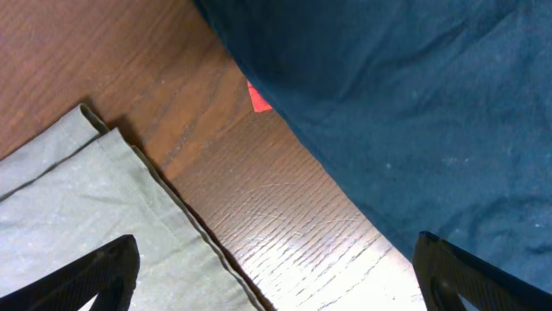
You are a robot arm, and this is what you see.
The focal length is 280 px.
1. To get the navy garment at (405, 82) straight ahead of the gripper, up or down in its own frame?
You'd move up.
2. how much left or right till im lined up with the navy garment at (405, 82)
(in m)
From here, 0.095 m to the right.
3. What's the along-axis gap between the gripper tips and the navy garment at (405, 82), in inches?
5.3 in ahead.
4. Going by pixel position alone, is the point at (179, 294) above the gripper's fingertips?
No.
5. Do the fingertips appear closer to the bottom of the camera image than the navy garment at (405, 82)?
Yes.
